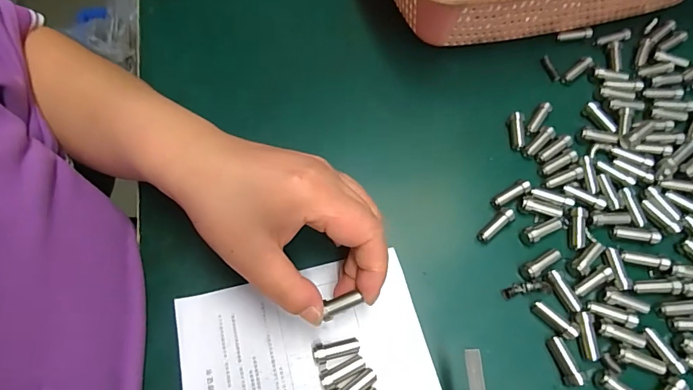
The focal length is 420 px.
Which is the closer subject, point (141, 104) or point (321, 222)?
point (321, 222)

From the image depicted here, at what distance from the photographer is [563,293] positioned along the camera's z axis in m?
0.254

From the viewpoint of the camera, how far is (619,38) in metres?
0.346

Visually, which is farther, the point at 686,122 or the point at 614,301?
the point at 686,122

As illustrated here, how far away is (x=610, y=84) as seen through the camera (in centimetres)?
32.4

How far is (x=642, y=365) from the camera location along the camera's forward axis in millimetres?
239

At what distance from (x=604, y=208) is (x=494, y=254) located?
80mm

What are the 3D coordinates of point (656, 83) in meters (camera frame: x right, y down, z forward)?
(0.237, -0.085, 0.327)

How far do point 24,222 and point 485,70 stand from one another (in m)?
0.318

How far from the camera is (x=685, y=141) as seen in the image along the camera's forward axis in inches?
12.00

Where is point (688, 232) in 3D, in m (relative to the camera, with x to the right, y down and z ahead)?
(0.221, 0.024, 0.274)

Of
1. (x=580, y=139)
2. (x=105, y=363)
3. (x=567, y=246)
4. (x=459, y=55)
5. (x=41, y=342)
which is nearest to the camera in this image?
(x=41, y=342)

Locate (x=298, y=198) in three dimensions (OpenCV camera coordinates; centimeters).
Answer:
(-2.3, 0.2, 19.9)

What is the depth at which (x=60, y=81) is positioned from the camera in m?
0.255

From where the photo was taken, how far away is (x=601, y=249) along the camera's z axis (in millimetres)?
268

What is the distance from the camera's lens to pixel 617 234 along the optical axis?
276 millimetres

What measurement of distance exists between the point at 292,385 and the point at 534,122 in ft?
0.798

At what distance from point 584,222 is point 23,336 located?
12.57 inches

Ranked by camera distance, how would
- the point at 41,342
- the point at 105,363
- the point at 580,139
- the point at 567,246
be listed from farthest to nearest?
the point at 580,139
the point at 567,246
the point at 105,363
the point at 41,342

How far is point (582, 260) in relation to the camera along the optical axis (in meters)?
0.263

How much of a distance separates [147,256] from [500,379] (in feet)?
0.748

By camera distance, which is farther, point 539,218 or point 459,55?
point 459,55

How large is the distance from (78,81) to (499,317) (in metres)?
0.299
